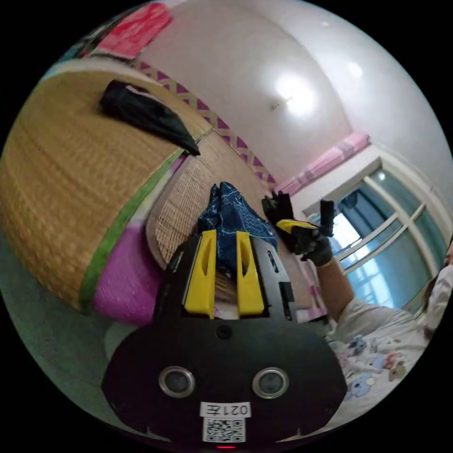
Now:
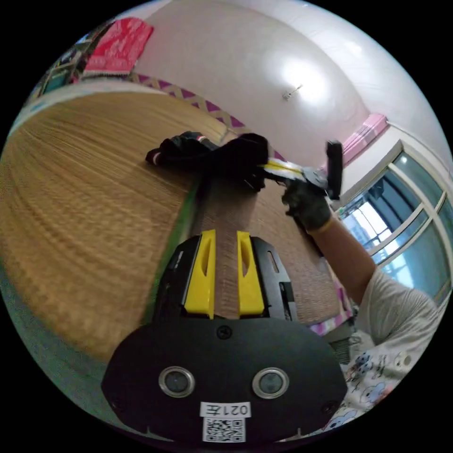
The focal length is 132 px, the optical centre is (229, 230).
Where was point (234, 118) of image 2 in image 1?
[221, 120]
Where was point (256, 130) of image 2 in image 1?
[240, 135]
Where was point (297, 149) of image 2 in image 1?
[277, 156]
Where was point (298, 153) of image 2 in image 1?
[277, 160]
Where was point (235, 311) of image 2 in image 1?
hidden
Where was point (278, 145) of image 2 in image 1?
[258, 150]
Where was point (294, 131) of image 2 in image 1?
[276, 139]
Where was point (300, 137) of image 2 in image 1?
[281, 145]
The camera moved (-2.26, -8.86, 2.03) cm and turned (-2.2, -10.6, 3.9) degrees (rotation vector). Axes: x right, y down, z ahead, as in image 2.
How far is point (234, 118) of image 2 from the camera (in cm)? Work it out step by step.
In image 1: (221, 120)
Lens distortion: too large to triangulate
Depth ≈ 133.1 cm
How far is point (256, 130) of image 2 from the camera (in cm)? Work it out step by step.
In image 1: (240, 135)
Lens distortion: too large to triangulate
Depth ≈ 144.7 cm
